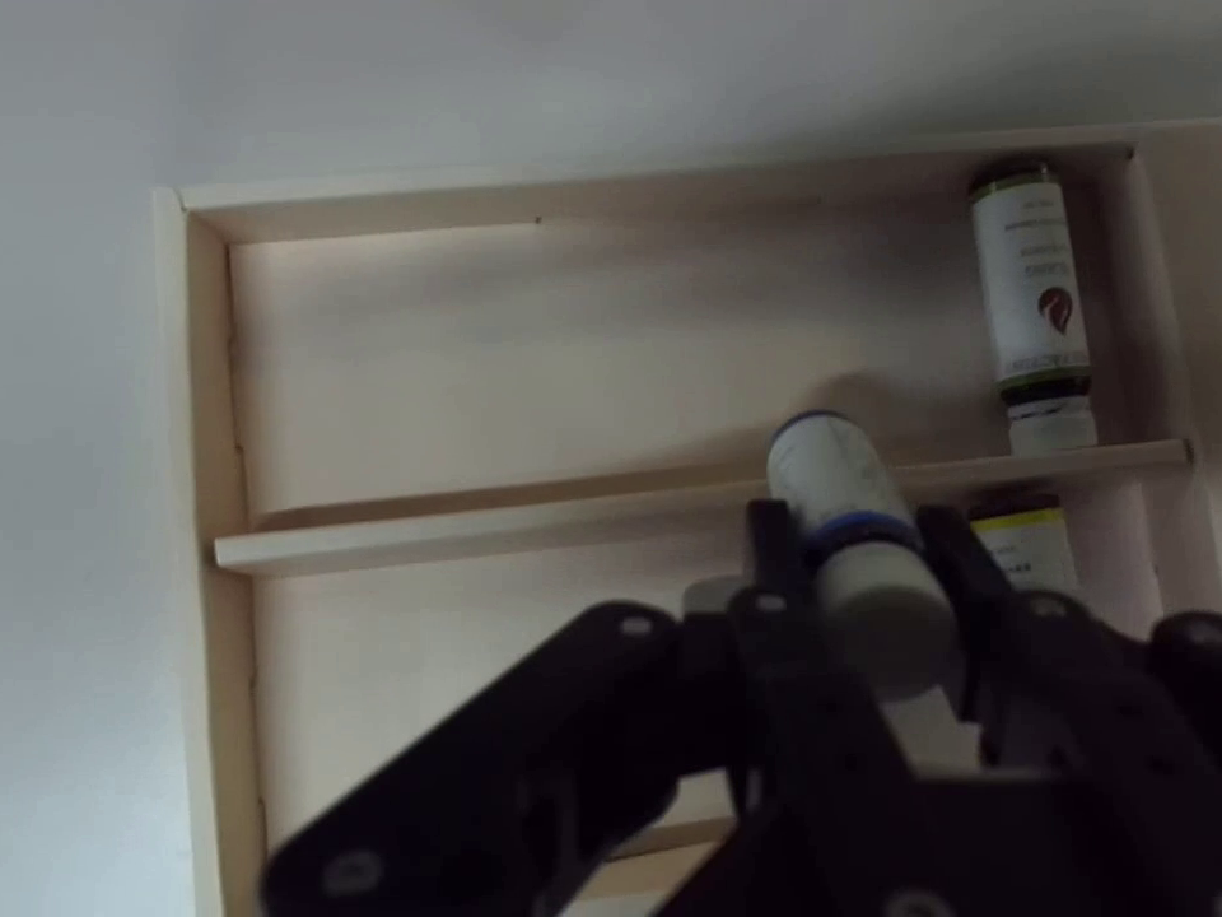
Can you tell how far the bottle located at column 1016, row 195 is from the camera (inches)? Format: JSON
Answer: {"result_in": 9.7}
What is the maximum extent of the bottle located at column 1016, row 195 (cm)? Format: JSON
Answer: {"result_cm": 7.7}
